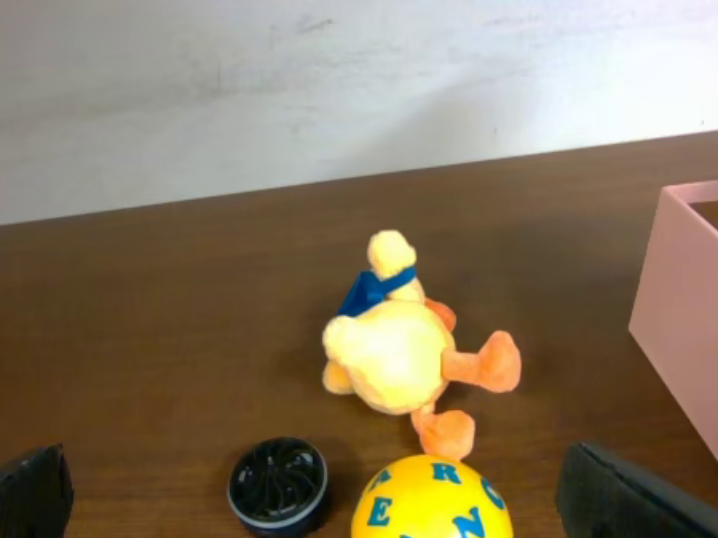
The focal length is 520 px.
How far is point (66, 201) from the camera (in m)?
0.656
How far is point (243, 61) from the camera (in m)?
0.552
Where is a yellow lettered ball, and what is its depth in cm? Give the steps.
Location: (431, 521)
Edges: (355, 514), (508, 514)
Size in pixels = 508 - 355 = 153 px
True size: about 6.4 cm
Depth = focal length * true size / size in pixels = 520 * 6.4 / 153 = 21.8 cm
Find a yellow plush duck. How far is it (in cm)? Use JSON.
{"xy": [396, 361], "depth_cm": 28.5}
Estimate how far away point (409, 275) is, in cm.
32.3
